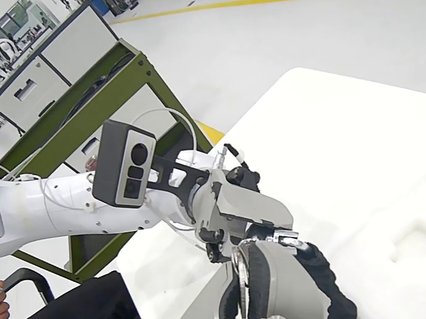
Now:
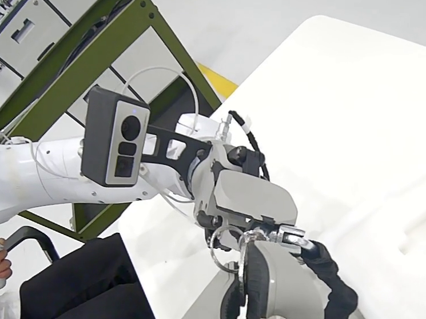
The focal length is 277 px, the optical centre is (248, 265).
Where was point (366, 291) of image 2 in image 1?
[364, 302]
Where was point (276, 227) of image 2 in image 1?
[273, 232]
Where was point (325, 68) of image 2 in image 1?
[307, 109]
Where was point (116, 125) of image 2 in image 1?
[126, 150]
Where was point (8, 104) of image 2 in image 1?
[10, 154]
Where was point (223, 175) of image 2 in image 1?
[224, 188]
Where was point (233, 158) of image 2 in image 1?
[231, 178]
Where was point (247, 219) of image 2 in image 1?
[248, 224]
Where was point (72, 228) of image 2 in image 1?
[69, 269]
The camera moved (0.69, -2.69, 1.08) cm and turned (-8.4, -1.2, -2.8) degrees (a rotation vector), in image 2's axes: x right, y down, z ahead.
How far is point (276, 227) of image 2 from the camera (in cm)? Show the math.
In image 1: (273, 232)
Lens distortion: small
Without the rotation = (273, 232) rotated by (8.4, 1.2, 2.8) degrees = (282, 191)
Parallax in y = 191 - 227 = -36 px
Pixels from centre = 191 - 265 = -74 px
Depth = (focal length × move down - pixels from centre × move ahead) / parallax = (277 × (-2.69) - (-74) × 1.08) / (-36) = (-745.13 - (-79.92)) / (-36) = -665.21 / (-36) = 18.5 cm
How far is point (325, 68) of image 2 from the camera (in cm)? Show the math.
In image 1: (307, 109)
Lens distortion: too large to triangulate
Depth ≈ 46.2 cm
